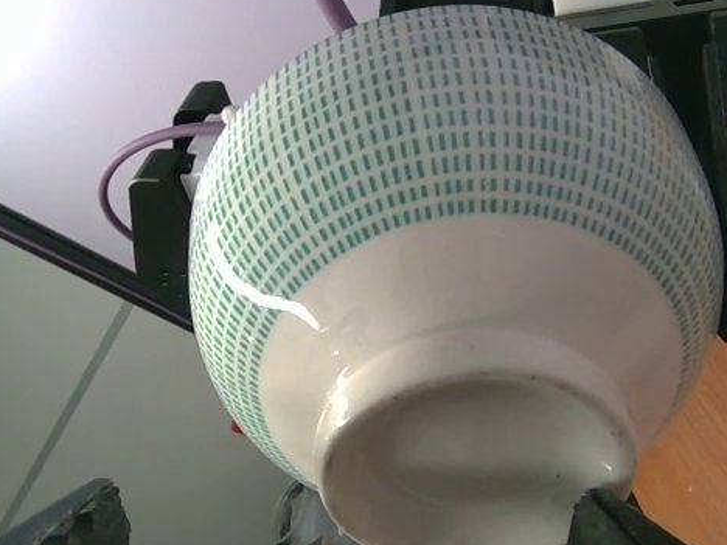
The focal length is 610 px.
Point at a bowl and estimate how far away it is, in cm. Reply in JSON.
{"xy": [455, 269], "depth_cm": 8.4}
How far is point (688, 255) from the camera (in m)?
0.096
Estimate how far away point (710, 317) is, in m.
0.105
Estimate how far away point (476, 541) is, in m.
0.098
